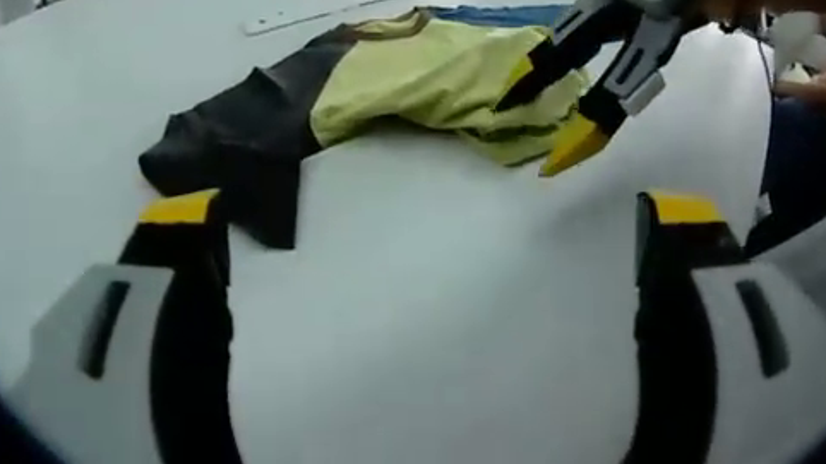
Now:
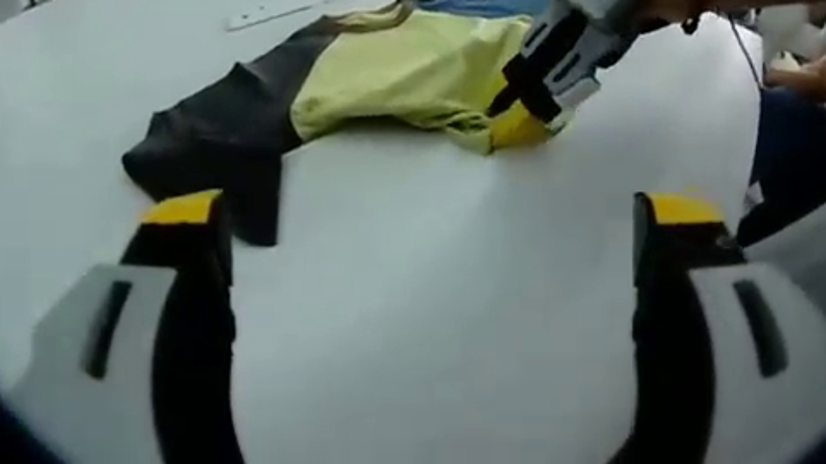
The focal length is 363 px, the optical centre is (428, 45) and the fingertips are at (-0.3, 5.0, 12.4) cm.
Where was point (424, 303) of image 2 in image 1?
[438, 307]
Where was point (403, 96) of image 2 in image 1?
[422, 104]
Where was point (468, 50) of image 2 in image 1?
[486, 60]
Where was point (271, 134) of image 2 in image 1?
[291, 139]
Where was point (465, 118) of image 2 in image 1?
[483, 126]
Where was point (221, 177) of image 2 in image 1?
[238, 181]
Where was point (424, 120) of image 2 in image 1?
[444, 128]
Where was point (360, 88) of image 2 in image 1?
[379, 95]
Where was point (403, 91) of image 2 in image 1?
[422, 99]
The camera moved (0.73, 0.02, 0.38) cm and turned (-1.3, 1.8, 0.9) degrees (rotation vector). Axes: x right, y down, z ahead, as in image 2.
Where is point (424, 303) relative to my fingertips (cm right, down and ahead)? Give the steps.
Same point in image 1: (438, 307)
Lens distortion: too large to triangulate
Depth by eye ≈ 16.8 cm
Right of the camera ≈ -0.2 cm
Down from the camera ≈ 14.7 cm
From the fingertips = (right, down, depth) − fingertips = (-0.2, 14.7, 16.8) − (-0.3, 5.0, 12.4) = (0.1, 9.7, 4.4) cm
Between the fingers? no
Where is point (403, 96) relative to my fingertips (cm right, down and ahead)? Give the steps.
Same point in image 1: (422, 104)
Lens distortion: small
With the camera's turn undone = (422, 104) rotated by (1.3, -1.8, -0.9) degrees = (411, 96)
Disparity in x = 411 − 403 = 8 px, too small to triangulate
Depth by eye ≈ 29.8 cm
Right of the camera = (x − centre x) × depth / focal length = (403 − 428) × 29.8 / 363 = -2.1 cm
Down from the camera = (y − centre y) × depth / focal length = (96 − 45) × 29.8 / 363 = 4.2 cm
From the fingertips = (right, down, depth) − fingertips = (-2.1, 4.2, 29.8) − (-0.3, 5.0, 12.4) = (-1.8, -0.8, 17.4) cm
Between the fingers? no
